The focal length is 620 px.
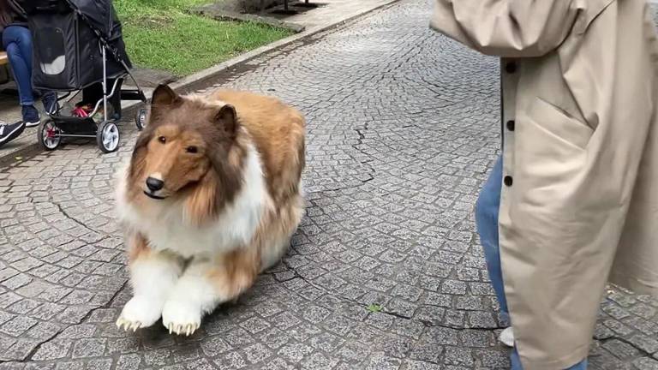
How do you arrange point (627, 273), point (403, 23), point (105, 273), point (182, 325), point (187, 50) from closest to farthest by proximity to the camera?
point (627, 273) < point (182, 325) < point (105, 273) < point (187, 50) < point (403, 23)

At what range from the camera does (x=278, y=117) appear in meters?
3.95

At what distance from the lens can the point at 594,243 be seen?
7.07ft

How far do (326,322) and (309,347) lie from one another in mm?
236

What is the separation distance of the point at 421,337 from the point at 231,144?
55.0 inches

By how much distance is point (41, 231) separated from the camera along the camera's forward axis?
4.30 metres

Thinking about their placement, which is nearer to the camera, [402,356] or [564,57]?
[564,57]

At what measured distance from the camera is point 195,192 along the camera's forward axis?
3014 millimetres

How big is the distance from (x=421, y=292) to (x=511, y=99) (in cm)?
163

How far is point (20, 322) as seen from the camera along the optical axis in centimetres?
333

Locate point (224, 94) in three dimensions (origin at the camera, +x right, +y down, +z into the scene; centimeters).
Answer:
(-67, -58, 398)

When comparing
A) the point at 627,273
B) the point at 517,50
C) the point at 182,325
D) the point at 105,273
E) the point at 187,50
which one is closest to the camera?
the point at 517,50

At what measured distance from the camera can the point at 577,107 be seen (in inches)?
81.4

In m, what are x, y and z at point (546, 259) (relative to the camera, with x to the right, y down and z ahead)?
(0.75, 0.26, 2.16)

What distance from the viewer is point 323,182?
17.0ft

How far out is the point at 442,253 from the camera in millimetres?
4027

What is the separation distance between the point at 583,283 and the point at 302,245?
7.37ft

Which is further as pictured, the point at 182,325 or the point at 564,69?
the point at 182,325

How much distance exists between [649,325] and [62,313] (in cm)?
315

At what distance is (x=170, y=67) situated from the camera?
8.51 m

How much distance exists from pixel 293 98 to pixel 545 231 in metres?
5.80

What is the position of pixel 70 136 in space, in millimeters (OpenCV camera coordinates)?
(-2449, -459, 5891)

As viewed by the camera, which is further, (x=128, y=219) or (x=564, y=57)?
(x=128, y=219)
